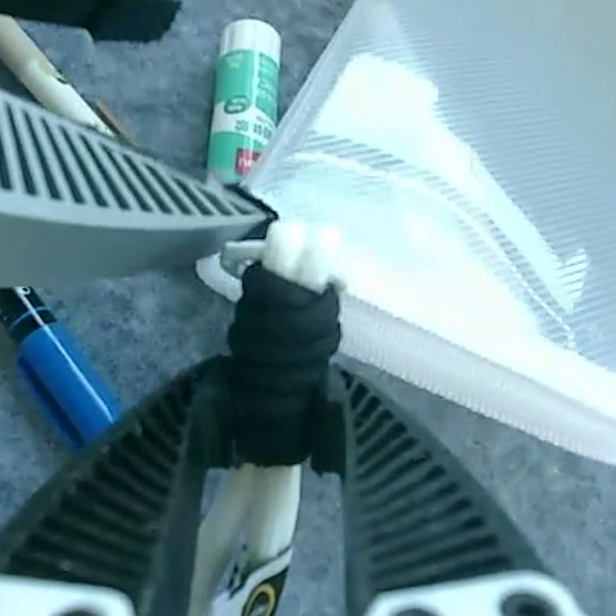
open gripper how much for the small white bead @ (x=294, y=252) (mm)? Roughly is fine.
12 millimetres
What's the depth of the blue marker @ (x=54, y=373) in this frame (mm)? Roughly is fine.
169 millimetres
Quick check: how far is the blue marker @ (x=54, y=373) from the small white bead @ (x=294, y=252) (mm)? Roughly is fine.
91 millimetres
